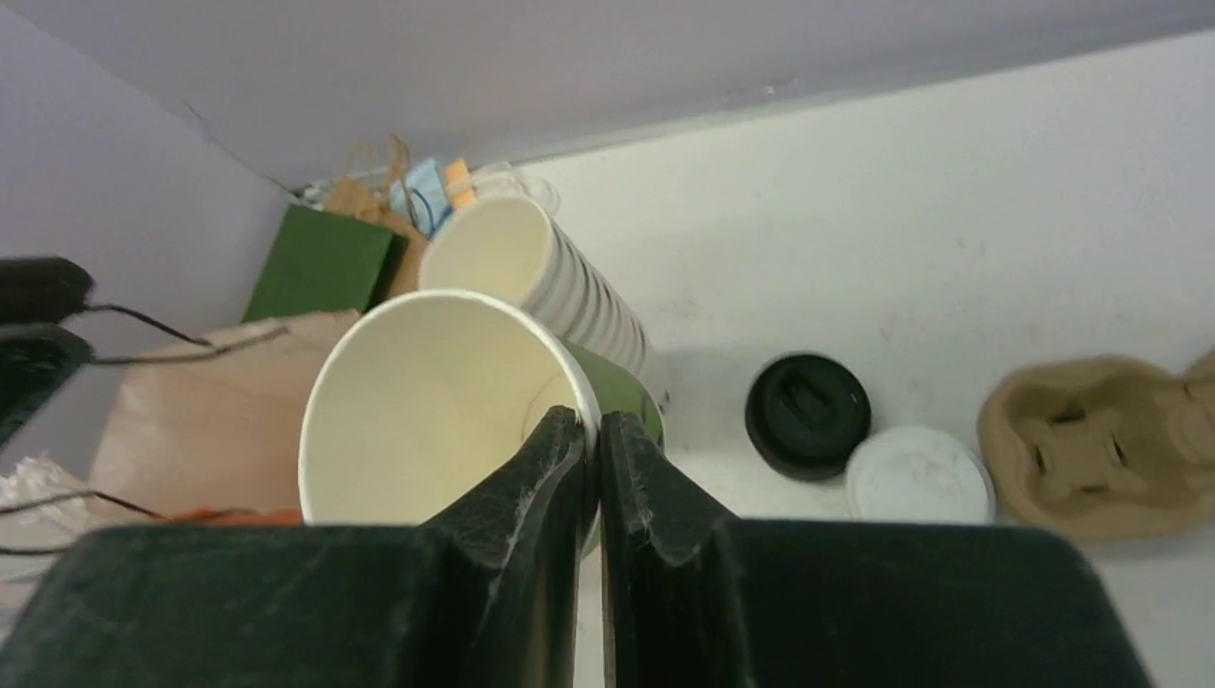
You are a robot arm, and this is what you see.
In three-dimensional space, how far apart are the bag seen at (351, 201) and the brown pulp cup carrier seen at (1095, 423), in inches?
~29.6 inches
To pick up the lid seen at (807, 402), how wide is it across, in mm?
Just about 82 millimetres.
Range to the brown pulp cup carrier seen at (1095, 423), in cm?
39.8 centimetres.
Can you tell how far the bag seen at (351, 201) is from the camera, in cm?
Around 75.3 centimetres.
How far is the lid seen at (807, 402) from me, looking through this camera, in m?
About 0.446 metres from the camera.
